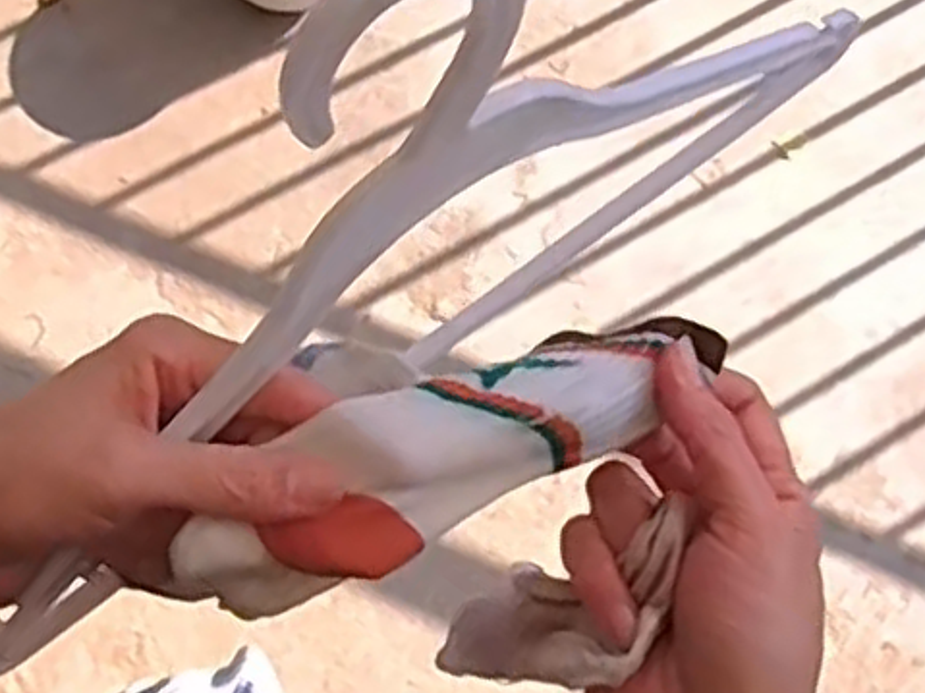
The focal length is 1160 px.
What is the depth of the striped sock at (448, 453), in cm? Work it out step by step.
Edge pixels: (169, 574), (721, 338)
Actual span ~ 18.1 cm
Apparent span = sqrt((721 - 169)**2 + (574 - 338)**2) = 600 px
Depth = focal length * actual span / apparent span = 1160 * 18.1 / 600 = 35.0 cm
